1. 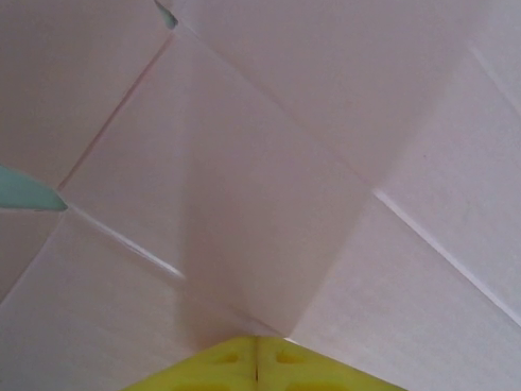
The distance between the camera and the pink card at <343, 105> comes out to 9.4 cm.
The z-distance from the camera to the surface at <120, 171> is 7.8 cm.
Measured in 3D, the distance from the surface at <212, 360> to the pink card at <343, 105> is 6.0 cm.
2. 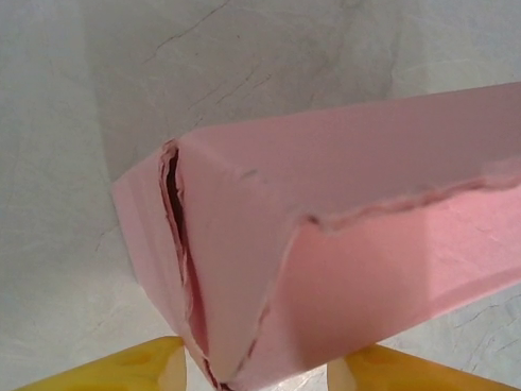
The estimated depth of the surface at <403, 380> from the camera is 7.0 cm.
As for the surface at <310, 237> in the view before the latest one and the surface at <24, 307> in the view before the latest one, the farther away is the surface at <310, 237> in the view before the latest one.
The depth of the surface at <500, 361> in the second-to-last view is 12.7 cm.
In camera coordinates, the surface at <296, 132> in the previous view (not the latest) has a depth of 9.1 cm.
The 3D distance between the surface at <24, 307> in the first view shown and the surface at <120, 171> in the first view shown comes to 3.1 cm.
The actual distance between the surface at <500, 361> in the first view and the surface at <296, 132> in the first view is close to 9.9 cm.
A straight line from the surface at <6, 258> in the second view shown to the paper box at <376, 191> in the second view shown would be 13.4 cm long.
